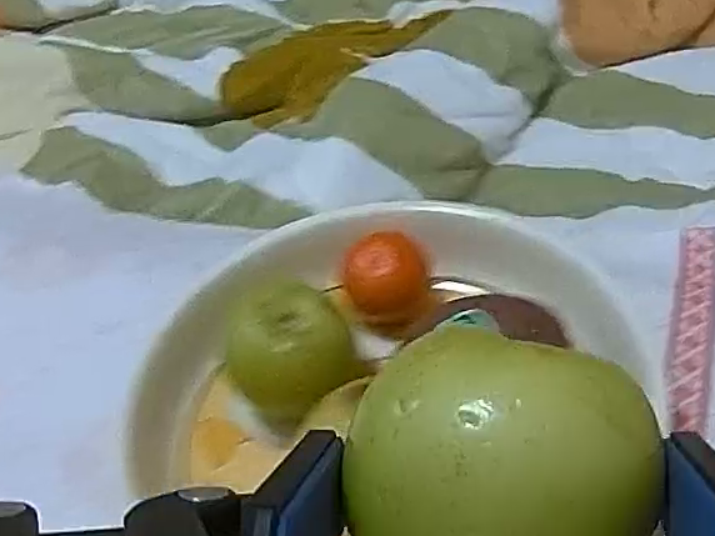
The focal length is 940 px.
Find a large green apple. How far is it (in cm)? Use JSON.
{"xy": [500, 466], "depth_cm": 11.9}
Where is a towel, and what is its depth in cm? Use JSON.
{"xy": [43, 291], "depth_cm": 41.4}
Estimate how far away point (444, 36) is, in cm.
80.9
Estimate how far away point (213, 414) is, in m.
0.353
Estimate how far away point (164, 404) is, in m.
0.340
